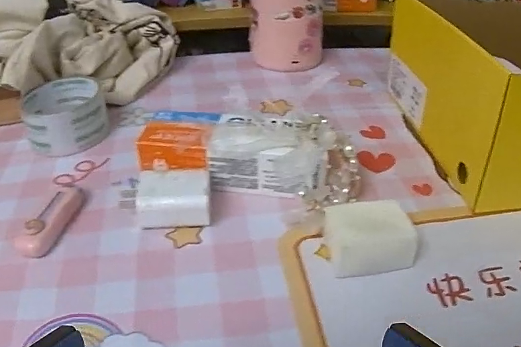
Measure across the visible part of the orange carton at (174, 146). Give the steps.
Physical span: about 5.5 cm
Edge pixels: (136, 146), (206, 146)
Apparent span = 206 - 136 = 70 px
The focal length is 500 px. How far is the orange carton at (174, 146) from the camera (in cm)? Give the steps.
Distance from the camera = focal length * physical span / apparent span = 500 * 5.5 / 70 = 39.3 cm
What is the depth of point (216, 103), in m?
0.506
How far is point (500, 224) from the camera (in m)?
0.347
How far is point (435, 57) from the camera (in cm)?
39.0
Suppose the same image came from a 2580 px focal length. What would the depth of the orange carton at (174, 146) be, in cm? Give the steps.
Distance from the camera = focal length * physical span / apparent span = 2580 * 5.5 / 70 = 202.7 cm
